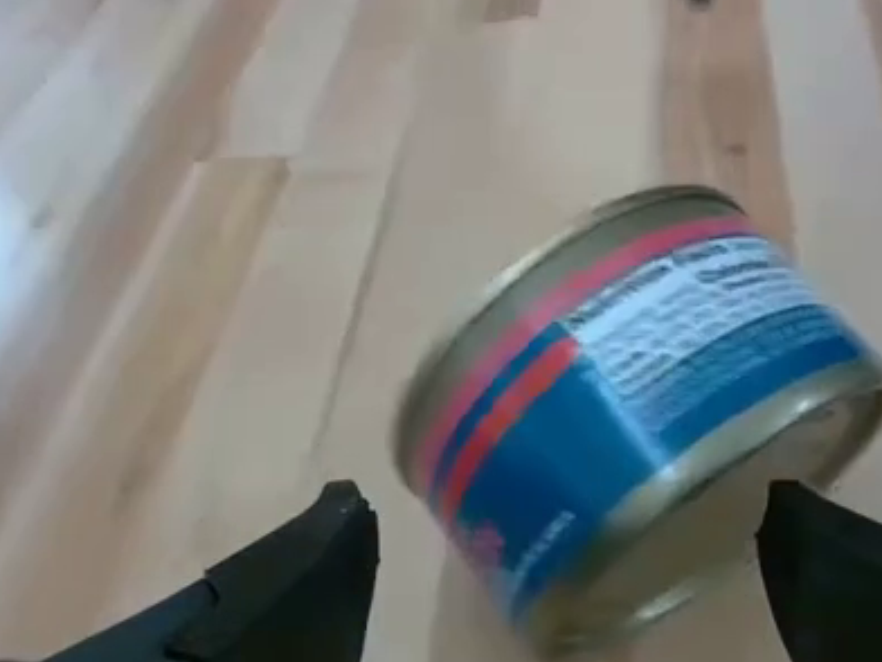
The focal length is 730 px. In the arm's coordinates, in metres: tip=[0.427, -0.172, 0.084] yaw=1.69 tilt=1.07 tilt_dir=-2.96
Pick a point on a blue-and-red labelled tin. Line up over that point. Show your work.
Blue-and-red labelled tin: pixel (651, 383)
Where the gripper would land: (567, 521)
Offset right in the image ~ 0.014 m
Offset up in the image ~ 0.012 m
Image right, in the arm's axes = (cos(yaw), sin(yaw)) = (cos(1.69), sin(1.69)) = (-0.119, 0.993)
Image up, in the arm's axes = (-sin(yaw), cos(yaw)) = (-0.993, -0.119)
Move = offset right * image right + offset up * image up = 0.014 * (-0.119, 0.993) + 0.012 * (-0.993, -0.119) = (-0.014, 0.012) m
Goal = tip + move = (0.427, -0.172) + (-0.014, 0.012) = (0.413, -0.160) m
Distance to move = sqrt((-0.014)**2 + 0.012**2) = 0.018 m
Lined up to begin with (within 0.02 m)? 0.018 < 0.02, so yes
